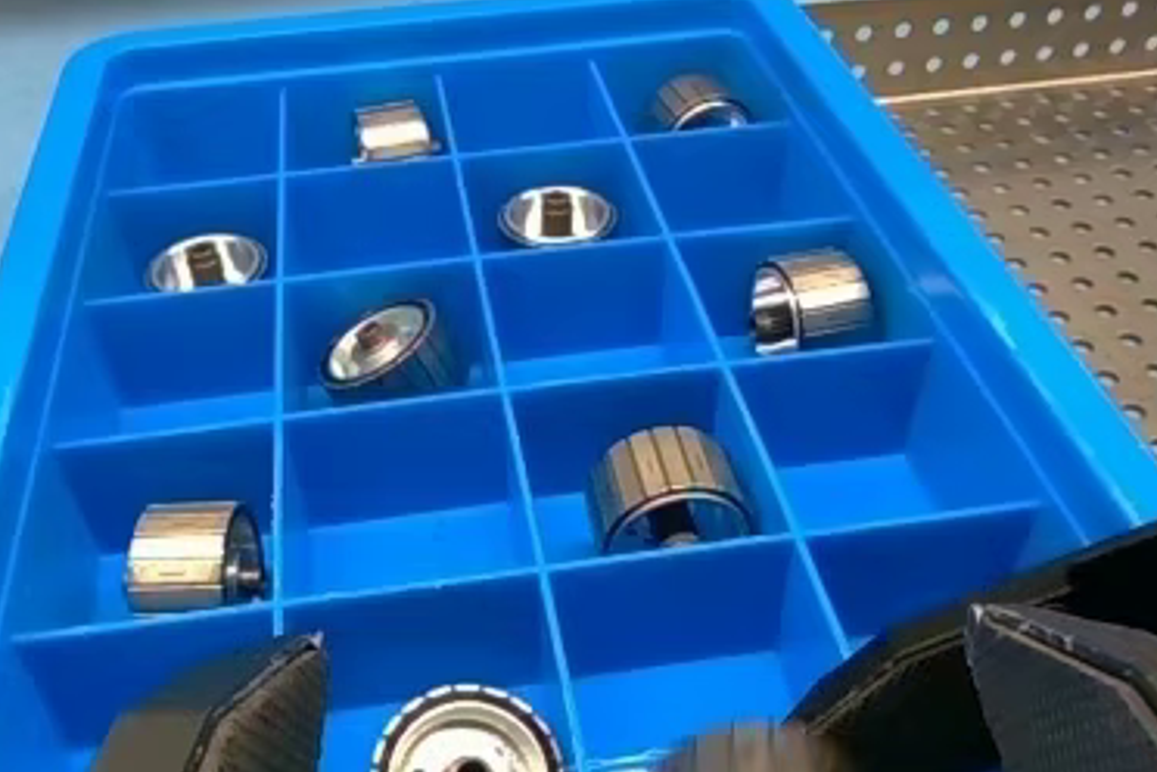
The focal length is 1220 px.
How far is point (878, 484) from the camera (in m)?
0.299
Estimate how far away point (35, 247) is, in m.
0.287
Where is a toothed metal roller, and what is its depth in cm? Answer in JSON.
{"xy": [813, 297], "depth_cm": 30.0}
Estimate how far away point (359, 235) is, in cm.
34.8
